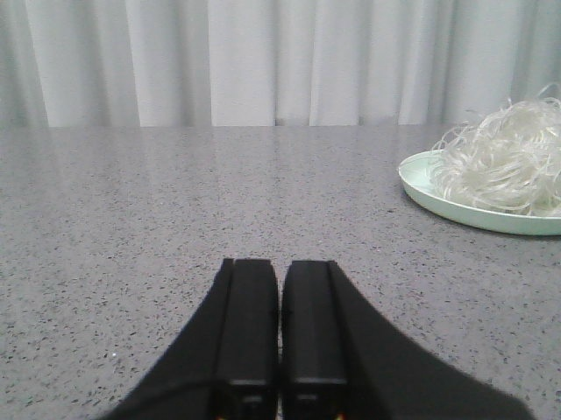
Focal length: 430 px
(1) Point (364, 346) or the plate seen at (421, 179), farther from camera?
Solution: the plate seen at (421, 179)
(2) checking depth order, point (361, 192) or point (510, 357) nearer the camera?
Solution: point (510, 357)
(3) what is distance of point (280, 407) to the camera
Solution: approximately 80 millimetres
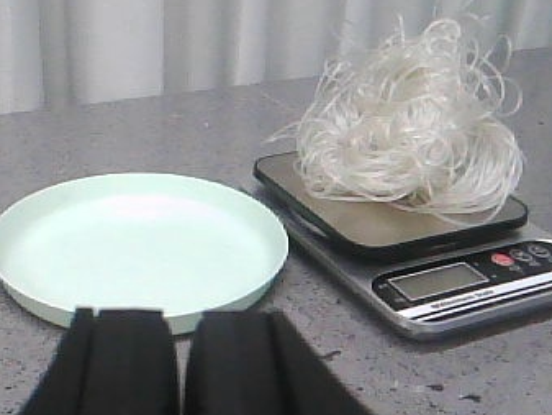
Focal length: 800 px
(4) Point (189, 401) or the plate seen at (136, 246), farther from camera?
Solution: the plate seen at (136, 246)
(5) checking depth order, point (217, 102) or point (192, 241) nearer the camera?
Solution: point (192, 241)
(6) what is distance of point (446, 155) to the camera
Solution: approximately 501 millimetres
